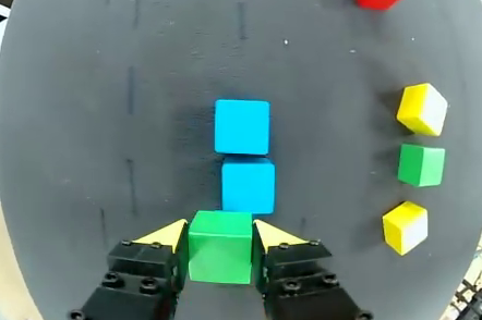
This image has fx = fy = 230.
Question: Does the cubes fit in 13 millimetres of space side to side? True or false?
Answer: false

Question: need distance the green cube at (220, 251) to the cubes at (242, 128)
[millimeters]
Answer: approx. 66 millimetres

